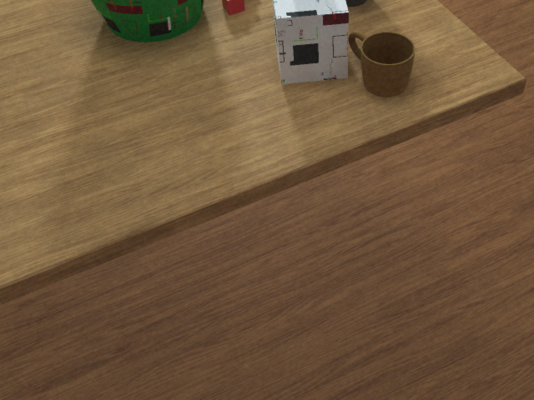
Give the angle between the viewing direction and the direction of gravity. 41 deg
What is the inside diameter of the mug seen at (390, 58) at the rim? 2.7 in
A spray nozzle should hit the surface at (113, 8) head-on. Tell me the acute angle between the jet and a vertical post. 79 deg
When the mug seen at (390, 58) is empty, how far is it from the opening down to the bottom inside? 2.2 in
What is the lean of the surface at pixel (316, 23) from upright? 0 deg
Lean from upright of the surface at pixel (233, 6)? 1 deg
